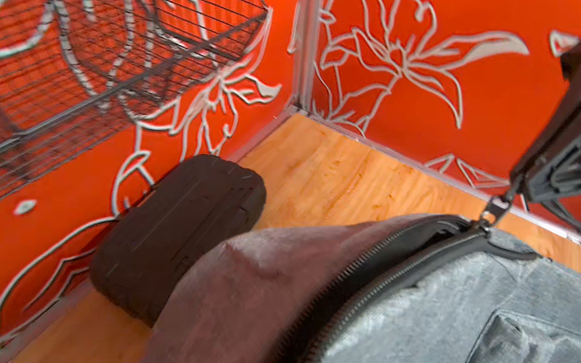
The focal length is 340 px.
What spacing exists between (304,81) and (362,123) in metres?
0.165

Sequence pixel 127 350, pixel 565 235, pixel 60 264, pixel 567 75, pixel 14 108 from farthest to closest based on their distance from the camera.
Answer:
pixel 565 235 > pixel 60 264 > pixel 127 350 > pixel 14 108 > pixel 567 75

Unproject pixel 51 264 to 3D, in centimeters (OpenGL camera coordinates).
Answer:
(-30.6, -10.1, -43.8)

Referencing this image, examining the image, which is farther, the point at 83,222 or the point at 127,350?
the point at 83,222

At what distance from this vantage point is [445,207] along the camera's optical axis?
0.611 m

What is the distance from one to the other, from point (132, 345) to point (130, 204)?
0.627 feet

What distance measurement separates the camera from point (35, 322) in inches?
17.45

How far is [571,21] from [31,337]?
2.802 feet

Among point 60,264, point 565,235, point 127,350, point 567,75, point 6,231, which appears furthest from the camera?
point 565,235

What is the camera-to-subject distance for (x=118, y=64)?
41.0 centimetres

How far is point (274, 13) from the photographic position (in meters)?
0.639

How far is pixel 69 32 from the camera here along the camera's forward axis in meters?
0.352

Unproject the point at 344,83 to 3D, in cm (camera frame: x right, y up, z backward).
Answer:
(12.4, 20.6, -77.1)

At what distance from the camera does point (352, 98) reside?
78.1 cm

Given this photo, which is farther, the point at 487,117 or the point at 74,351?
the point at 487,117

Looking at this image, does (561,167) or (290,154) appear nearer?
(561,167)

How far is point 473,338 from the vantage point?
0.229 meters

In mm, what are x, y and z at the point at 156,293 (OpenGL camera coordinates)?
(-155, -122, -392)

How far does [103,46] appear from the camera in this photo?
387mm

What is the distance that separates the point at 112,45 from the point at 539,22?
60.9cm

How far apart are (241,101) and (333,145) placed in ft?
0.677

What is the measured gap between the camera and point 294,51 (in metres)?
0.756

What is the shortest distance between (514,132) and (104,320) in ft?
2.404
